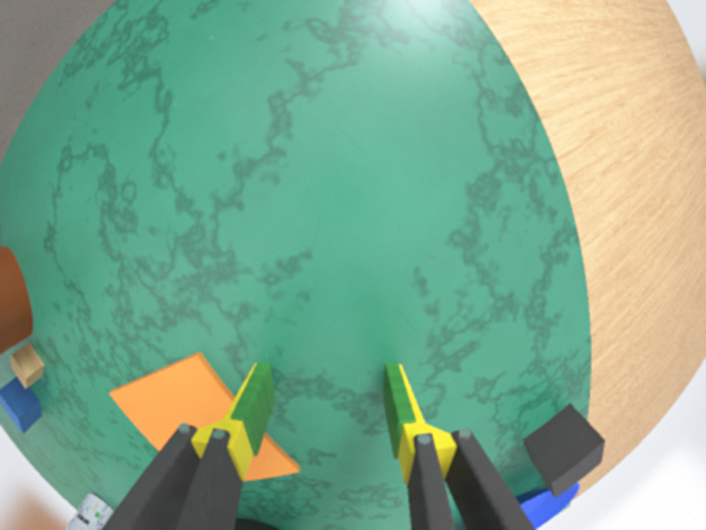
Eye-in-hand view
| lens-to-tile located at column 190, row 403 distance (centimeters) | 13.3 |
| depth difference (the point at column 622, row 134 farther than the plate located at column 545, row 504) (centimeters) | 68.8 |
| the cube located at column 564, row 449/the point at column 585, row 196 farther from lens | point at column 585, row 196 |
| camera-to-point at column 173, row 384 distance (centimeters) | 13.0 |
